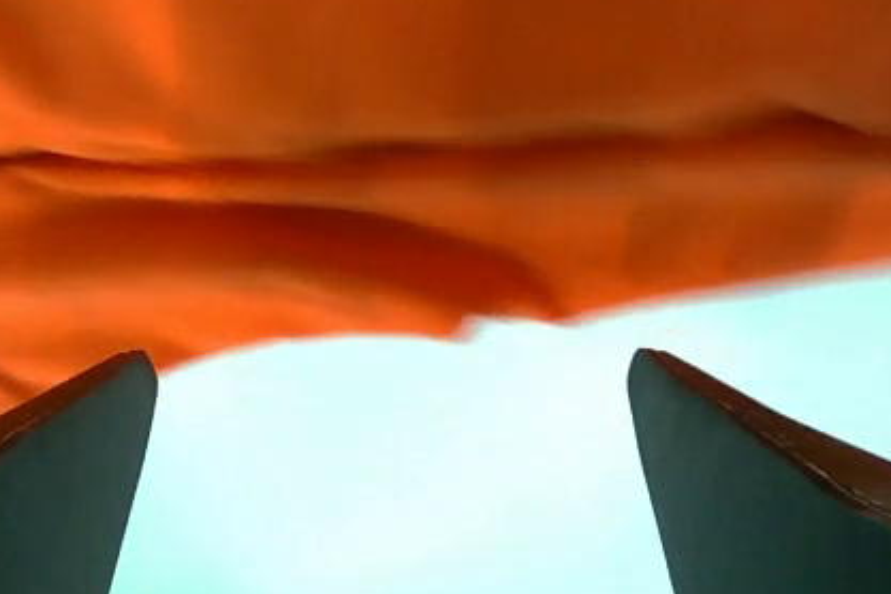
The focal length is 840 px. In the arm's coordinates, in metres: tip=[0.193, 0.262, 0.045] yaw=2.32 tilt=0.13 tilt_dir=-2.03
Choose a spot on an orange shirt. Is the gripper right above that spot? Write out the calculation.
Orange shirt: at (176, 56)
Going straight down, the gripper lands at: (394, 287)
Error right in the image ≈ -0.032 m
Error up in the image ≈ 0.053 m
Image right, in the arm's axes = (cos(yaw), sin(yaw)) = (cos(2.32), sin(2.32)) = (-0.681, 0.732)
Image up, in the arm's axes = (-sin(yaw), cos(yaw)) = (-0.732, -0.681)
Move = error right × image right + error up × image up = -0.032 × (-0.681, 0.732) + 0.053 × (-0.732, -0.681) = (-0.017, -0.060) m
New position = tip + move = (0.193, 0.262) + (-0.017, -0.060) = (0.176, 0.202) m
Length of the move = √((-0.017)² + (-0.060)²) = 0.062 m
Lined up (within 0.02 m)? 0.062 ≥ 0.02, so no
